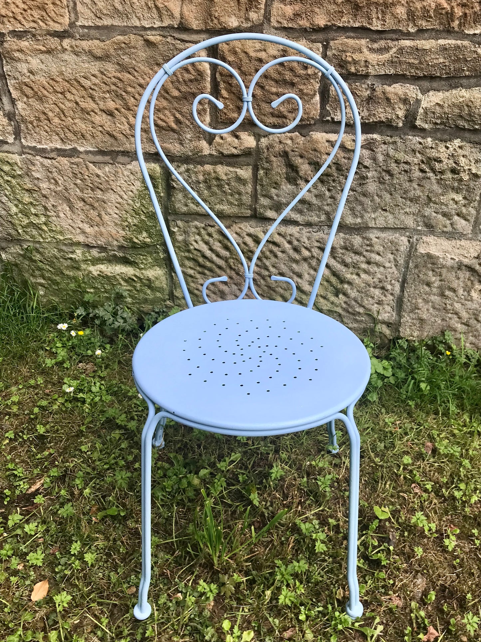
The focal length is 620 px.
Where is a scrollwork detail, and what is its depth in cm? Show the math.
Pixel: (227, 129)
Edges: (231, 67), (258, 299)
Span in pixels = √((258 − 231)² + (299 − 67)²) = 234 px
True span ≈ 40.5 cm
Depth = focal length × true span ÷ span in pixels = 620 × 40.5 ÷ 234 = 107.3 cm
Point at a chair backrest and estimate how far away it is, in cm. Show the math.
Pixel: (247, 106)
Edges: (243, 33), (256, 297)
Span in pixels = √((256 − 243)² + (297 − 33)²) = 264 px
True span ≈ 45.3 cm
Depth = focal length × true span ÷ span in pixels = 620 × 45.3 ÷ 264 = 106.4 cm
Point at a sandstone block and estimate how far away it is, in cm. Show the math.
Pixel: (298, 261)
Edges: (177, 248), (398, 282)
Span in pixels = √((398 − 177)² + (282 − 248)²) = 224 px
True span ≈ 52.8 cm
Depth = focal length × true span ÷ span in pixels = 620 × 52.8 ÷ 224 = 146.1 cm
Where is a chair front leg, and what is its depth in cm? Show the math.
Pixel: (147, 483)
Edges: (141, 617), (150, 402)
Span in pixels = √((150 − 141)² + (617 − 402)²) = 215 px
True span ≈ 33.5 cm
Depth = focal length × true span ÷ span in pixels = 620 × 33.5 ÷ 215 = 96.6 cm
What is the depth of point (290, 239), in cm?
141.6
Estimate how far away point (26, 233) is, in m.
1.548
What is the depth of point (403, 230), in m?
1.382
